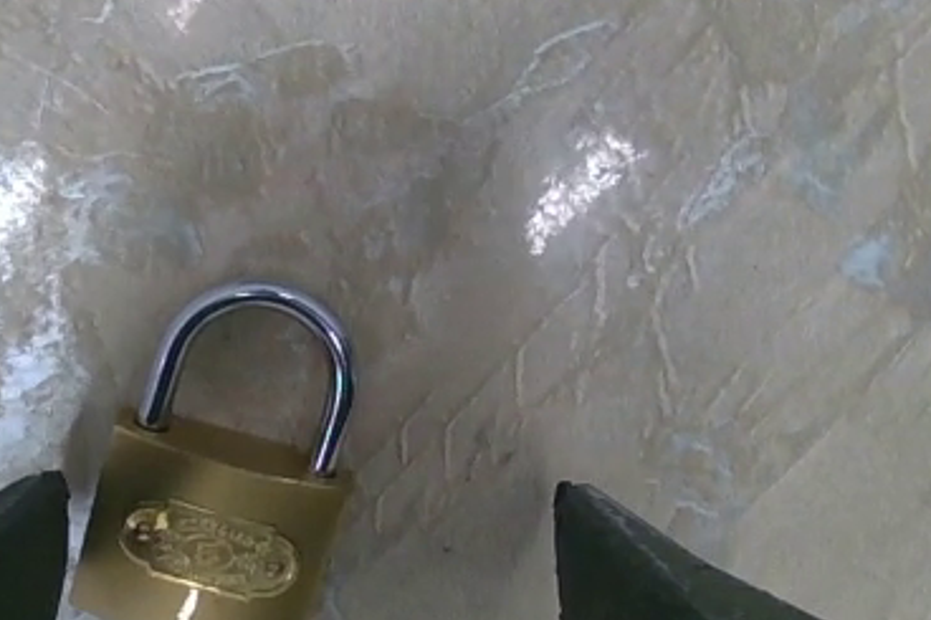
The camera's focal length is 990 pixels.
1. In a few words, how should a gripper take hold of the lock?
Grip the body firmly by its sides.
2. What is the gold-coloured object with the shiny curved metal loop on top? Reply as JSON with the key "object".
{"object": "padlock"}
3. left/right distance from the fingertips to the brass padlock at 216,542
Use mm. Tell me briefly.
It comes to 14 millimeters to the left.
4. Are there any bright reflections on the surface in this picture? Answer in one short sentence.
Yes, there are bright white patches of glare on the shiny surface, at the left and near the top.
